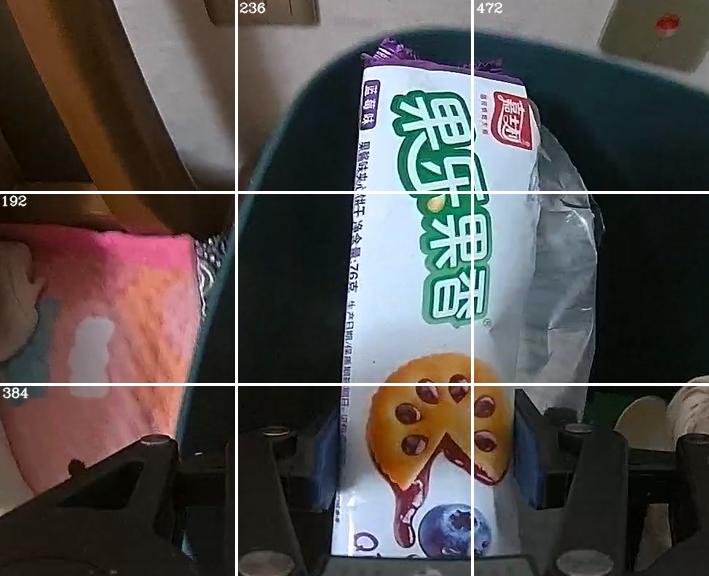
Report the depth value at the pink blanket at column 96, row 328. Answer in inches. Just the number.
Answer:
17.5
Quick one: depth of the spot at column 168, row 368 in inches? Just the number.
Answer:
17.5
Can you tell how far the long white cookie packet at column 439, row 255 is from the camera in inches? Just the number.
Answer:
5.2
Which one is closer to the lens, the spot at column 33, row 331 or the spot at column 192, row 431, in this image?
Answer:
spot at column 192, row 431
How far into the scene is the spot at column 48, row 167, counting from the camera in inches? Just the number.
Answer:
16.8
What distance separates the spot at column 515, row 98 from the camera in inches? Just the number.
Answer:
5.7
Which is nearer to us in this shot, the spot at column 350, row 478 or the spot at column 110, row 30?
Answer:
spot at column 350, row 478
